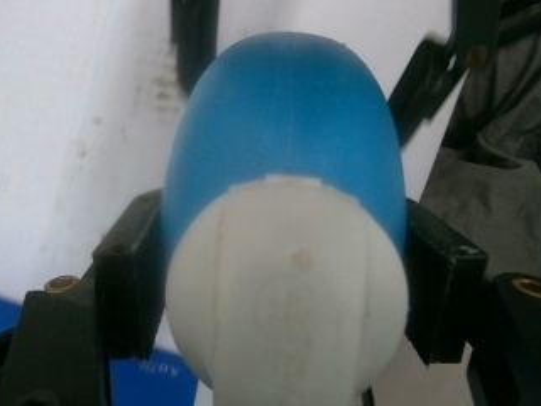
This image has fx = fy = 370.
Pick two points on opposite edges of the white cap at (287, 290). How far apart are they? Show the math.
Actual span ≈ 4.2 cm
Edge pixels: (168, 290), (406, 290)
Span in pixels = 406 − 168 = 238 px
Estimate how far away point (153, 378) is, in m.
0.298
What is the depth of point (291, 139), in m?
0.071
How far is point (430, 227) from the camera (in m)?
0.083
